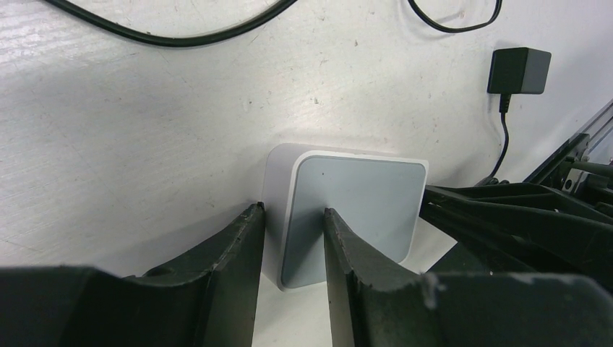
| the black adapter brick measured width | 34 mm |
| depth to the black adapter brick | 240 mm |
